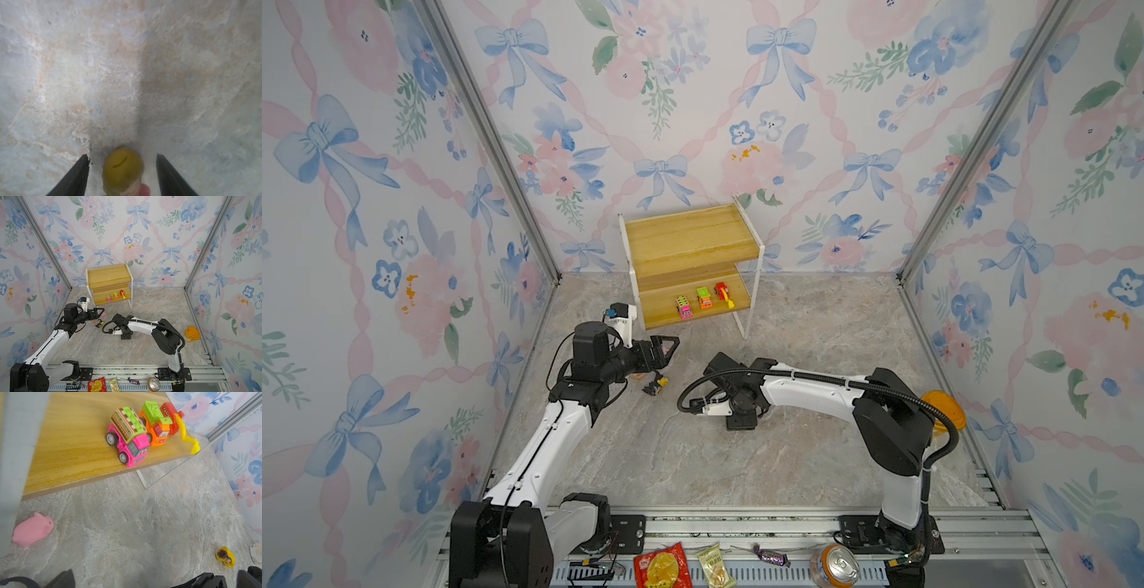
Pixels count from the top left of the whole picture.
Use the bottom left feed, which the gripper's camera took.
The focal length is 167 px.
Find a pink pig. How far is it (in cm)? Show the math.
Location: (32, 528)
Edges: (25, 520), (39, 539)
Apparent span = √((39 - 25)² + (539 - 520)²) = 24 px
Actual span ≈ 3.0 cm
Distance = focal length × actual span / apparent span = 167 × 3.0 / 24 = 20.9 cm
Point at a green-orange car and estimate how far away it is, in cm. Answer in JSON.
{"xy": [154, 424], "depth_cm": 21.1}
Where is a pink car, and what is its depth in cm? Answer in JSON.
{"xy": [129, 439], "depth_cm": 16.2}
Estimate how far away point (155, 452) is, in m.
0.225
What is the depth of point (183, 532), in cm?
43.4
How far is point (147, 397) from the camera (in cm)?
28.0
